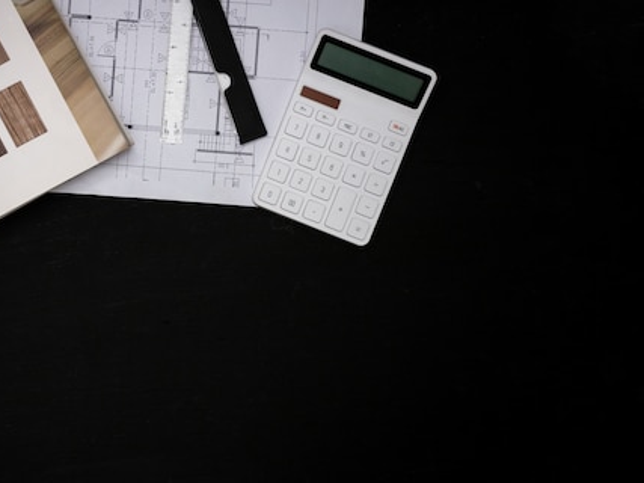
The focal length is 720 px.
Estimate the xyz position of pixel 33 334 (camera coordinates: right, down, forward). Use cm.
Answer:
(-27, 9, 65)

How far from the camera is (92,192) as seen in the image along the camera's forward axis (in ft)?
2.17

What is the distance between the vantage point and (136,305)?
26.0 inches

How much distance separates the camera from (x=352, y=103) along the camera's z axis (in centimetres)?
68

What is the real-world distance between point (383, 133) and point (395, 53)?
0.08 meters

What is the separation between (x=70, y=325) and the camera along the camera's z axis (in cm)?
66

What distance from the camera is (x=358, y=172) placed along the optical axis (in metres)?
0.68

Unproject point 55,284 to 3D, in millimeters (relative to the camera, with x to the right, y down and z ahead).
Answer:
(-248, 40, 655)

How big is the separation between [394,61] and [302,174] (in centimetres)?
14

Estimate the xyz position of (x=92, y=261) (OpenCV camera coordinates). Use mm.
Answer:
(-213, 19, 659)

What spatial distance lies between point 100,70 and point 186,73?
8cm

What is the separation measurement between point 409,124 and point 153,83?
0.25m

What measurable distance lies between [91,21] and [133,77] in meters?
0.07

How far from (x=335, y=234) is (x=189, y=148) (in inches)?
6.3

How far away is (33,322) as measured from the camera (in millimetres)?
653

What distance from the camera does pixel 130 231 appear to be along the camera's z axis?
0.66 metres

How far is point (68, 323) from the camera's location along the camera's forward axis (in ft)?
2.15

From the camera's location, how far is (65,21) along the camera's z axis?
0.67 meters
